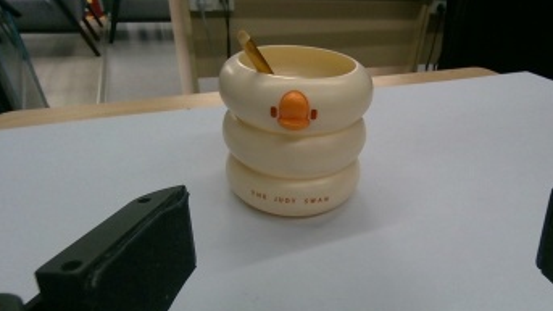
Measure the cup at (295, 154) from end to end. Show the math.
Physical size: about 12.9 cm
Opposite edges: (295, 45), (295, 215)
Size in the image = 215 - 45 = 170 px
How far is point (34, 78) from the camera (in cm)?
151.0
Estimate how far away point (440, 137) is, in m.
0.385
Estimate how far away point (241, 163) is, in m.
0.242
